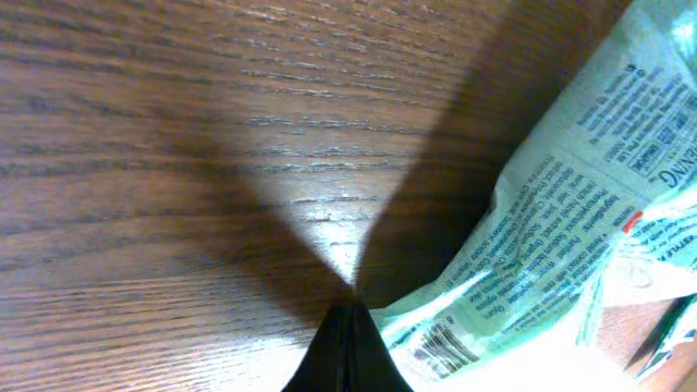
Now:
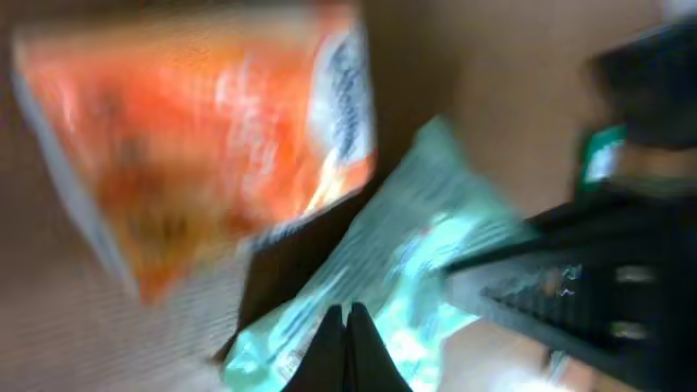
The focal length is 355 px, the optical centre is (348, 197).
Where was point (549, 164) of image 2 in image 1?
out of view
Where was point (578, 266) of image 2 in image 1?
out of view
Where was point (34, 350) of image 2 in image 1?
out of view
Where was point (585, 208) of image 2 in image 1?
moved
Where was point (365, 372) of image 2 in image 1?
on the gripper
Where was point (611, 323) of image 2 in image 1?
out of view
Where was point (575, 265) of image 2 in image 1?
out of view
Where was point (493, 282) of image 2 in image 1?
out of view
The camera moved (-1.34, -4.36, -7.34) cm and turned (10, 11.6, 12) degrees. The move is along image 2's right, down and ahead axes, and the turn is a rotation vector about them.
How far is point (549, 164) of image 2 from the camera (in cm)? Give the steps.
Match in image 1: out of view, so can't triangulate
Depth by eye ≈ 29.0 cm
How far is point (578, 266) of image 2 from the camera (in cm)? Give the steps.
Match in image 1: out of view, so can't triangulate
Depth by eye ≈ 12.9 cm
